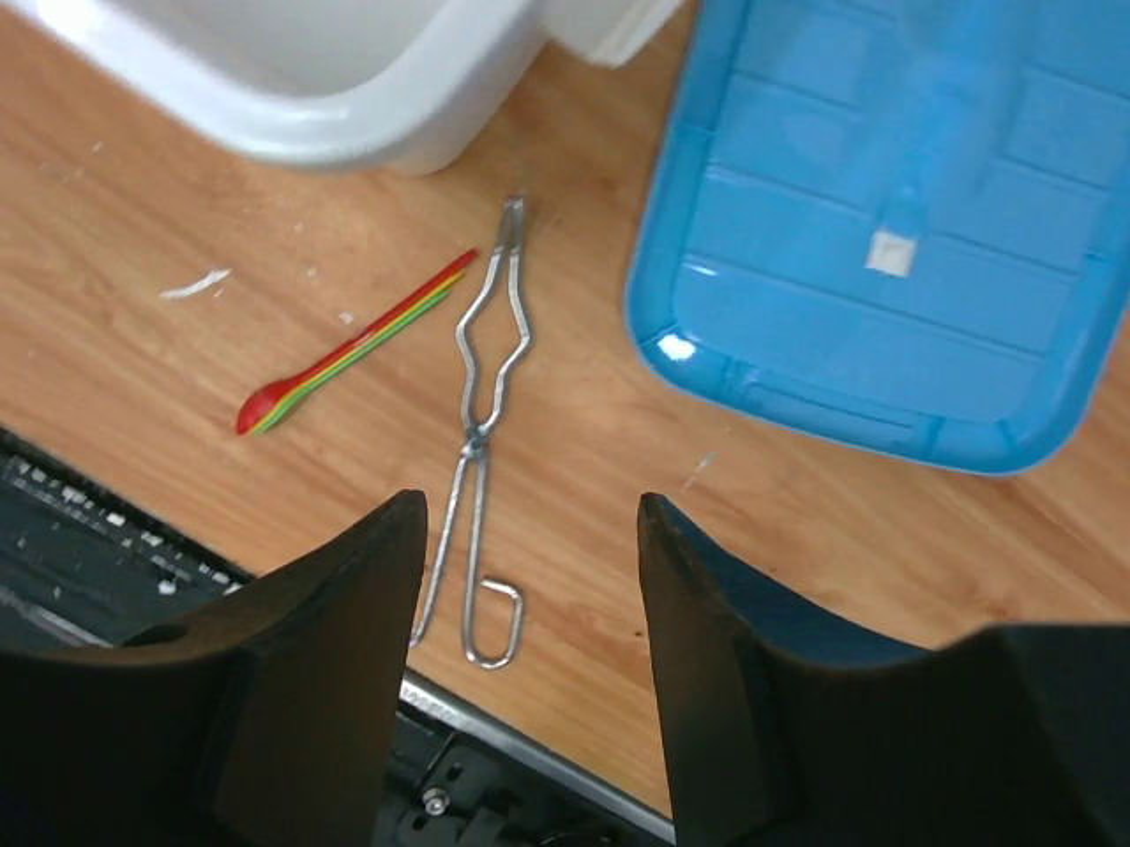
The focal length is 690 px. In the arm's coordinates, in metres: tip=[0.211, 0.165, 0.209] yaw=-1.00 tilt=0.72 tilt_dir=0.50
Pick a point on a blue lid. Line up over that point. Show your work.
Blue lid: pixel (885, 239)
Spot straight below the gripper: (521, 401)
Error right in the picture ≈ 0.174 m
Error up in the picture ≈ 0.080 m
Picture right, in the arm's axes = (cos(yaw), sin(yaw)) = (cos(-1.00), sin(-1.00)) = (0.540, -0.841)
Picture up, in the arm's axes = (-sin(yaw), cos(yaw)) = (0.841, 0.540)
Move = error right * picture right + error up * picture up = 0.174 * (0.540, -0.841) + 0.080 * (0.841, 0.540) = (0.161, -0.103) m
Goal = tip + move = (0.211, 0.165) + (0.161, -0.103) = (0.372, 0.062) m
Length of the move = sqrt(0.161^2 + (-0.103)^2) = 0.191 m
Already lined up (within 0.02 m)? 0.191 >= 0.02, so no
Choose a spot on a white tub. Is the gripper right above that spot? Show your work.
White tub: pixel (304, 52)
Spot straight below the gripper: (521, 401)
Error right in the picture ≈ -0.098 m
Error up in the picture ≈ 0.159 m
Picture right, in the arm's axes = (cos(yaw), sin(yaw)) = (cos(-1.00), sin(-1.00)) = (0.540, -0.841)
Picture up, in the arm's axes = (-sin(yaw), cos(yaw)) = (0.841, 0.540)
Move = error right * picture right + error up * picture up = -0.098 * (0.540, -0.841) + 0.159 * (0.841, 0.540) = (0.081, 0.168) m
Goal = tip + move = (0.211, 0.165) + (0.081, 0.168) = (0.292, 0.333) m
Length of the move = sqrt(0.081^2 + 0.168^2) = 0.187 m
Lined up (within 0.02 m)? 0.187 >= 0.02, so no
